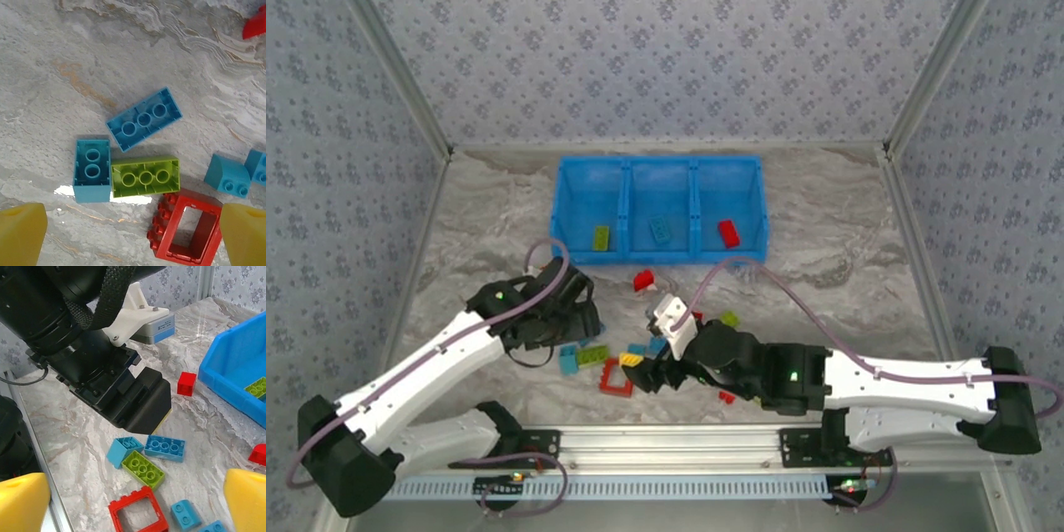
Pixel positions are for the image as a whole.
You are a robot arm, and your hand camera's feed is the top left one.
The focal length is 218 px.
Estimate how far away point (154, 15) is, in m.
0.206
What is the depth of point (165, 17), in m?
0.208
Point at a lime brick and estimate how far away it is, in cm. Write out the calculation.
Location: (145, 176)
Edges: (144, 157), (147, 194)
Size in pixels = √((147 − 144)² + (194 − 157)²) = 37 px
Real size ≈ 3.4 cm
Depth = focal length × real size ÷ size in pixels = 218 × 3.4 ÷ 37 = 20.0 cm
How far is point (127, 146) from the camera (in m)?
0.198
